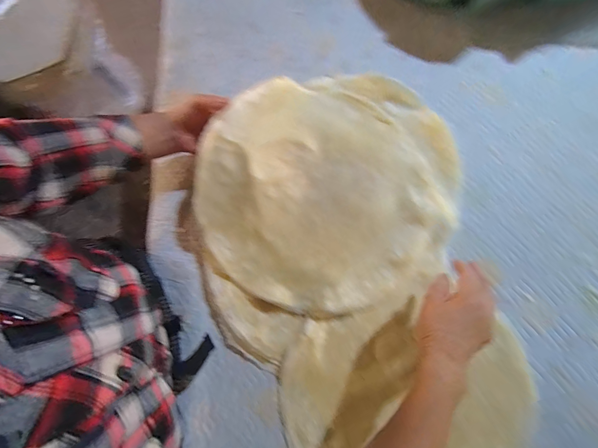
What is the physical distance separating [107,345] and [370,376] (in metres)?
0.36

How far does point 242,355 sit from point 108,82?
1046mm

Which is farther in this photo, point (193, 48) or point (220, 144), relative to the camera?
point (193, 48)

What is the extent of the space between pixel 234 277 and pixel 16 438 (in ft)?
0.97

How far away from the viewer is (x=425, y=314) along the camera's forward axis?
318mm

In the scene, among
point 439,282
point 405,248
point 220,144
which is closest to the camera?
point 439,282

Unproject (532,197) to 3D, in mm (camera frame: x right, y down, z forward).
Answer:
(403, -45, 485)

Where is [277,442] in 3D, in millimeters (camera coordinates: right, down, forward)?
(-32, 324, 415)

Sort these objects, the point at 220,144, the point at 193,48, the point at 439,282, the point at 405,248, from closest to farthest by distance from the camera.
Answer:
the point at 439,282 → the point at 220,144 → the point at 405,248 → the point at 193,48

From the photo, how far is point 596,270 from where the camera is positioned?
46.2 centimetres

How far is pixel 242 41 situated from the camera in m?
0.55

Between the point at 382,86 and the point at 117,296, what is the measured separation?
1.618 ft

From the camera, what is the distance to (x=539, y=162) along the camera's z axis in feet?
1.63

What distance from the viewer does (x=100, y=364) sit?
194 mm

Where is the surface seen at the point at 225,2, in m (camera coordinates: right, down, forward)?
(-0.148, -0.449, 0.568)

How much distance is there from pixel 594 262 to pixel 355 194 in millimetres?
412

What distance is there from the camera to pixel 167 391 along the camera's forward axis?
282mm

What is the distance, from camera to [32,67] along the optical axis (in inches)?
29.19

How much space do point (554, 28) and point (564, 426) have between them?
729mm

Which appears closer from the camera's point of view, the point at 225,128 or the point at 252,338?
the point at 225,128

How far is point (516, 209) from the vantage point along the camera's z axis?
0.48 m

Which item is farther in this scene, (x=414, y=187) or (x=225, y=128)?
(x=414, y=187)

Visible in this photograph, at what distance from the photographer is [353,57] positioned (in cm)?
53.9
